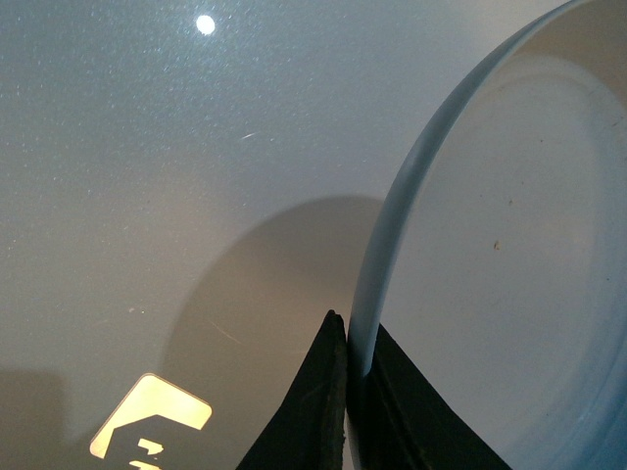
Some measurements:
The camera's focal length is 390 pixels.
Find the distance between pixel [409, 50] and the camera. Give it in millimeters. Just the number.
246

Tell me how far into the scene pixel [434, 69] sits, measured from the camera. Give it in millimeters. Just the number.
257

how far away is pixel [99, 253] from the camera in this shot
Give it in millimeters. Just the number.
171

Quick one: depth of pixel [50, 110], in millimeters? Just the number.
161

